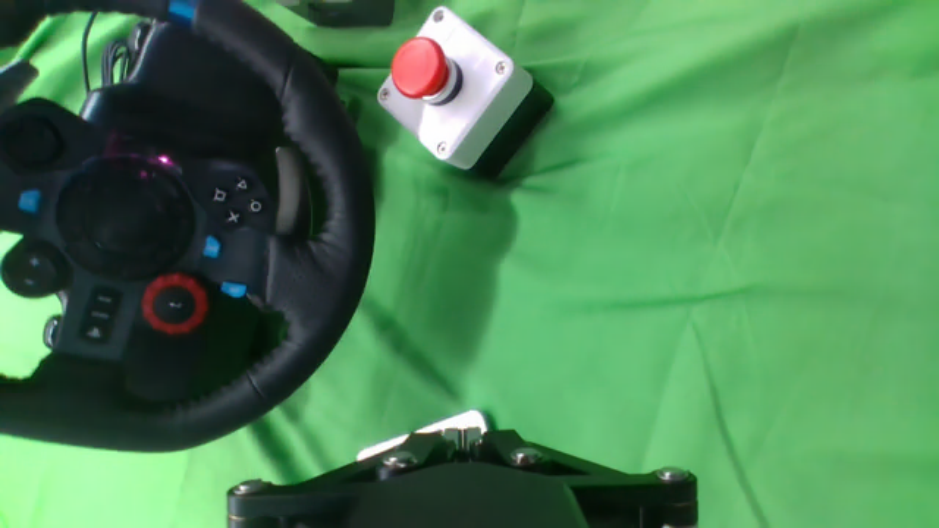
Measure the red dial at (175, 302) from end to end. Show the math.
True size ~ 3.6 cm
Edges: (175, 275), (175, 335)
Apparent size = 335 - 275 = 60 px
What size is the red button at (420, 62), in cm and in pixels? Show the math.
True size ~ 3.3 cm
Edges: (420, 37), (420, 97)
Apparent size = 97 - 37 = 60 px
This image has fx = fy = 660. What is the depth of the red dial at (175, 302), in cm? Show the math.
Depth = focal length * true size / apparent size = 660 * 3.6 / 60 = 39.6 cm
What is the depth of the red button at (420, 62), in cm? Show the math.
Depth = focal length * true size / apparent size = 660 * 3.3 / 60 = 36.3 cm
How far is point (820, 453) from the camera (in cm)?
35.3
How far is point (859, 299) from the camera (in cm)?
35.2
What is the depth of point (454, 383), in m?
0.456
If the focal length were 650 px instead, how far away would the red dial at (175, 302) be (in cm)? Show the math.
Depth = focal length * true size / apparent size = 650 * 3.6 / 60 = 39.0 cm
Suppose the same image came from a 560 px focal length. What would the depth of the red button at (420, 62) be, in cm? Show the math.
Depth = focal length * true size / apparent size = 560 * 3.3 / 60 = 30.8 cm
